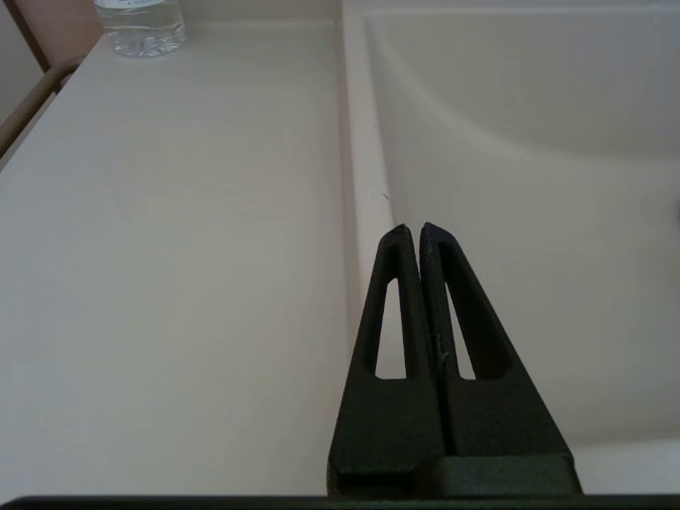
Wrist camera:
Relative to the camera, point (80, 229) sits at a depth of 29.4 cm.
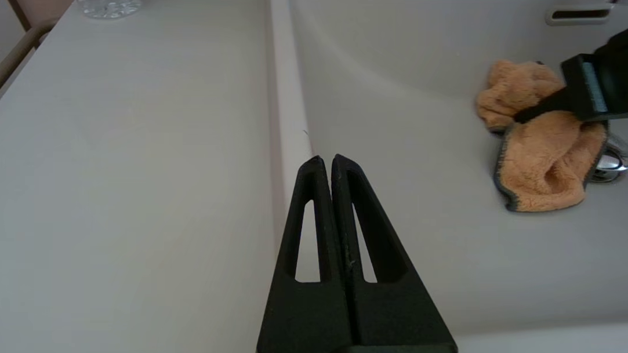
Relative to the camera, point (221, 285) sits at a depth of 21.6 cm.
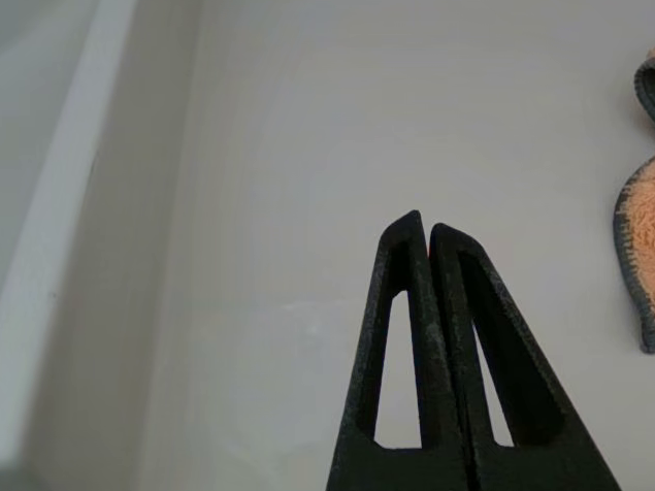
Relative to the camera, point (24, 163) sits at a depth of 33.5 cm.
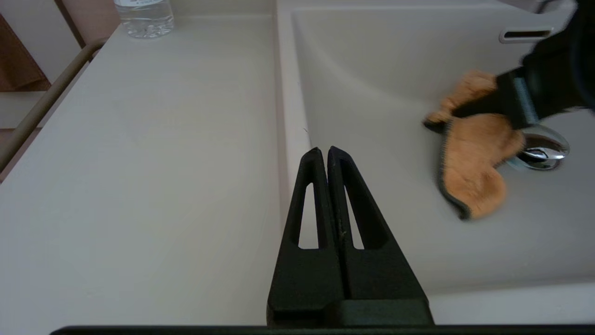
Relative to the camera, the counter at (139, 163) sits at a depth of 27.2 cm.
